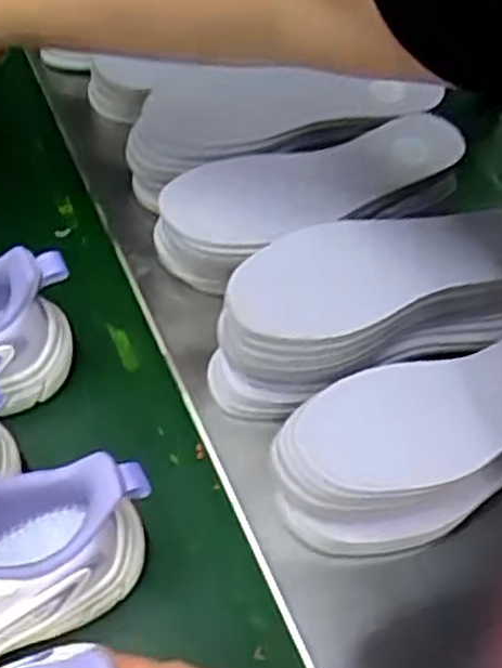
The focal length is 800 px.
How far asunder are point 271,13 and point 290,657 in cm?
34.3

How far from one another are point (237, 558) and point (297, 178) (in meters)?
0.26

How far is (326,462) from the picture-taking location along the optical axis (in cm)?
42.2

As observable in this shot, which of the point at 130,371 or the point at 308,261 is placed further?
the point at 130,371

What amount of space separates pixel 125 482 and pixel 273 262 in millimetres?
161

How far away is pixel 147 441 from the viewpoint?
52.6cm

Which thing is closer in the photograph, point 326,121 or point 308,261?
point 308,261

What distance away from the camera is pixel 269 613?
469 mm

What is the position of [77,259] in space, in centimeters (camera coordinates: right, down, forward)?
(-12.9, -5.5, 59.2)

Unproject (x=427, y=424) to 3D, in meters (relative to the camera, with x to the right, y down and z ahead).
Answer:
(0.098, 0.051, 0.451)

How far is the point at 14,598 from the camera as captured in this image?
1.271 feet

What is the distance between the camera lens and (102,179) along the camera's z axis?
24.53 inches

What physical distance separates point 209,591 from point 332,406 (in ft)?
0.44

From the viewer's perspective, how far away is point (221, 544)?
1.582 feet

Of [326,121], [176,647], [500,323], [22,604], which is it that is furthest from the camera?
[326,121]

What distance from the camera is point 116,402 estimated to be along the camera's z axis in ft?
1.75

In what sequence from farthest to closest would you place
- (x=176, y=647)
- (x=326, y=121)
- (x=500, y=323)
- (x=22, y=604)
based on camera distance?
1. (x=326, y=121)
2. (x=500, y=323)
3. (x=176, y=647)
4. (x=22, y=604)

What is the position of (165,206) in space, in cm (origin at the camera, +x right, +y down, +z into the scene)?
(-5.5, -8.1, 51.3)

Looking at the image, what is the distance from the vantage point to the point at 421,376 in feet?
1.53

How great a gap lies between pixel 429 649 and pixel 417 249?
506 mm

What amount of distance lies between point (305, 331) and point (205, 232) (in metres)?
0.10

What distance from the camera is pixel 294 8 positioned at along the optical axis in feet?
1.19

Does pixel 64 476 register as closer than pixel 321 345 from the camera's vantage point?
Yes
